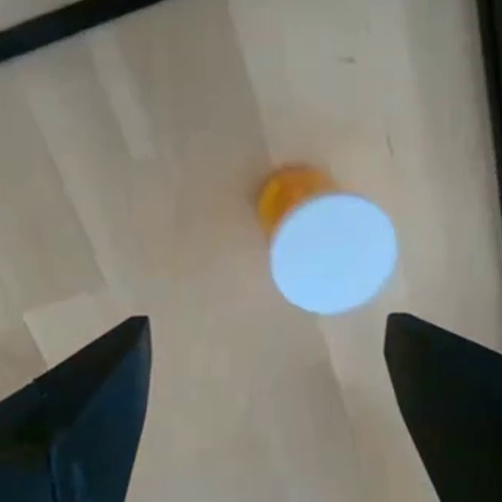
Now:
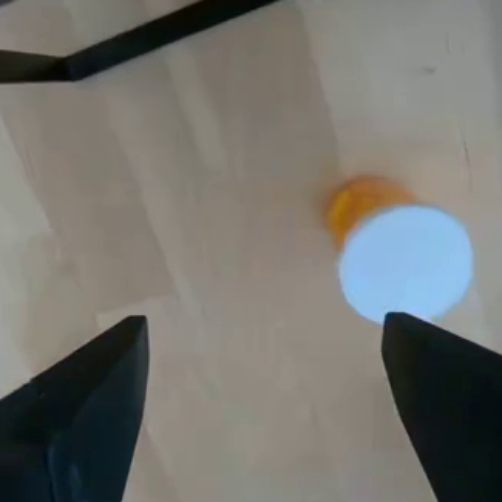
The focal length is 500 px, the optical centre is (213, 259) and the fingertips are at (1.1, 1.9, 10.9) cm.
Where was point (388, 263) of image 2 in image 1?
[317, 252]
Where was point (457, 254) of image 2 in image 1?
[382, 240]
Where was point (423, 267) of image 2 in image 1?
[351, 255]
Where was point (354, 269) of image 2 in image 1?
[284, 258]
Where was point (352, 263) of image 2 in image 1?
[283, 252]
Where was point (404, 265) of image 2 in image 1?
[332, 254]
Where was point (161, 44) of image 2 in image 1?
[83, 27]
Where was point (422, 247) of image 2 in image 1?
[348, 235]
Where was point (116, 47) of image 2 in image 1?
[34, 30]
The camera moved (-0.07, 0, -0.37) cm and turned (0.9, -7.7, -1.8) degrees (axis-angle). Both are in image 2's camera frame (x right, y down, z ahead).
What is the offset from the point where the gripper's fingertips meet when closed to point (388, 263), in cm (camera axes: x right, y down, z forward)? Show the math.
In image 1: (317, 252)
Lens distortion: small
With the camera's turn undone = (317, 252) rotated by (-0.9, 7.7, 1.8) degrees = (390, 264)
Disparity in x = 390 - 388 = 2 px, too small to triangulate
Depth ~ 16.9 cm
Right of the camera = (x - centre x) * depth / focal length = (388 - 213) * 16.9 / 500 = 5.9 cm
Down from the camera = (y - centre y) * depth / focal length = (263 - 259) * 16.9 / 500 = 0.1 cm
From the fingertips = (right, down, depth) - fingertips = (5.9, 0.1, 16.9) - (1.1, 1.9, 10.9) = (4.8, -1.8, 6.0) cm
Would the fingertips close on that exact spot? no
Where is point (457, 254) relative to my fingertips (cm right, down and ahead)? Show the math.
In image 1: (382, 240)
Lens distortion: small
With the camera's turn undone = (382, 240) rotated by (-0.9, 7.7, 1.8) degrees = (461, 254)
Disparity in x = 461 - 457 = 4 px, too small to triangulate
Depth ~ 16.6 cm
Right of the camera = (x - centre x) * depth / focal length = (457 - 213) * 16.6 / 500 = 8.1 cm
Down from the camera = (y - centre y) * depth / focal length = (254 - 259) * 16.6 / 500 = -0.2 cm
From the fingertips = (right, down, depth) - fingertips = (8.1, -0.2, 16.6) - (1.1, 1.9, 10.9) = (7.0, -2.1, 5.7) cm
Would the fingertips close on that exact spot? no
